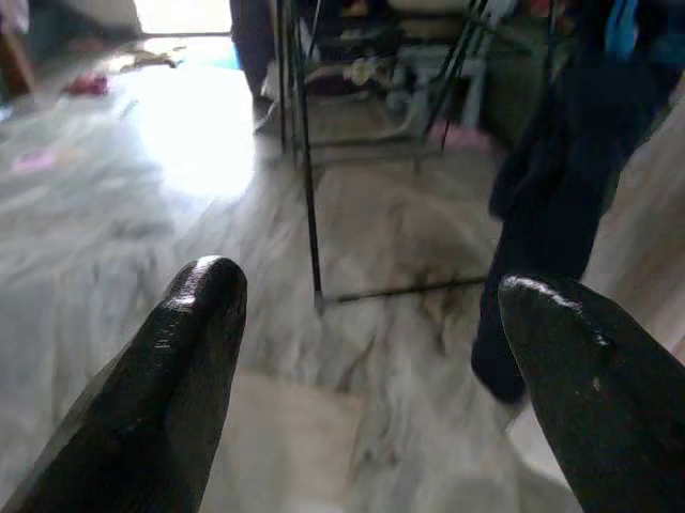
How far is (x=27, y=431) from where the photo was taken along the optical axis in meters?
0.820

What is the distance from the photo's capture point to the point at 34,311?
1015mm

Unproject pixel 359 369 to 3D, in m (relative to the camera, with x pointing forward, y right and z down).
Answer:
(0.942, 0.023, 0.247)

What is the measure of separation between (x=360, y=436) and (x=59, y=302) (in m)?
0.782

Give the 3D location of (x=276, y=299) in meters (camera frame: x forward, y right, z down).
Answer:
(1.078, -0.178, 0.110)

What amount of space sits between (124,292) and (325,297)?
1.641 ft

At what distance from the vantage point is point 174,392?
60mm

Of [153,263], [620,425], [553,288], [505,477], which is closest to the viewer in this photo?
[620,425]

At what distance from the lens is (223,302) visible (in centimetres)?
8.4

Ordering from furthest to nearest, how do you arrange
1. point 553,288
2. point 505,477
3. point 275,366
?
point 275,366 → point 505,477 → point 553,288

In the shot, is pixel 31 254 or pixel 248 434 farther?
pixel 31 254

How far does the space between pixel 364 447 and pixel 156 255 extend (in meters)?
0.746

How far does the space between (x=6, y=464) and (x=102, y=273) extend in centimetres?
47.2

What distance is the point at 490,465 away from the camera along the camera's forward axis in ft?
2.659

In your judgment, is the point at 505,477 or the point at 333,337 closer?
the point at 505,477

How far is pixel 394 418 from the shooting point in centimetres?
86.6

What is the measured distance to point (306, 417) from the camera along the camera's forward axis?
0.861 meters

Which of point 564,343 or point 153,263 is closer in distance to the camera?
point 564,343

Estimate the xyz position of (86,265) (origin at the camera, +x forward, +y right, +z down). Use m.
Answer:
(1.133, -0.689, 0.026)

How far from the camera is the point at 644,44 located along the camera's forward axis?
0.378 metres

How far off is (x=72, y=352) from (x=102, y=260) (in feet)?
0.971

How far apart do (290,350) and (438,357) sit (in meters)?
0.331

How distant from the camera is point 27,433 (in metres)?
0.818
